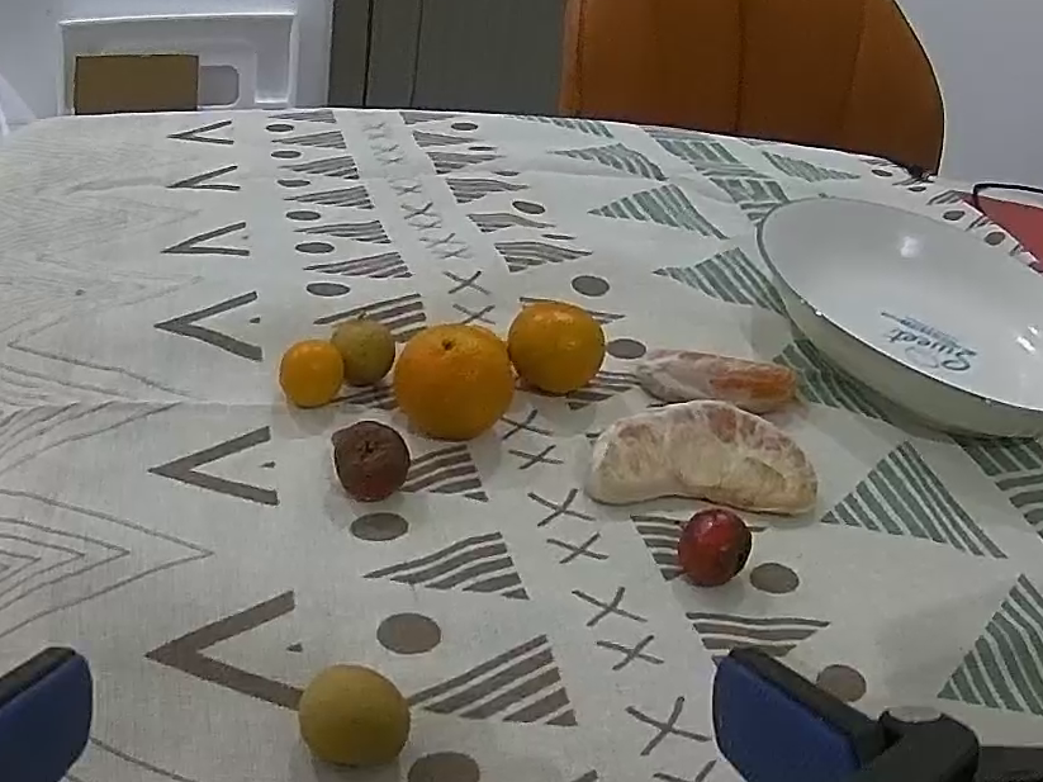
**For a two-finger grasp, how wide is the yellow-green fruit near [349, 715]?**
~2.7 centimeters

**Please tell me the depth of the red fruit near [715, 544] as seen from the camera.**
~28.3 centimeters

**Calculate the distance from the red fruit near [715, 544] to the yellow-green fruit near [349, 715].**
~13.1 centimeters

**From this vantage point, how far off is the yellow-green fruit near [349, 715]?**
~22.1 centimeters

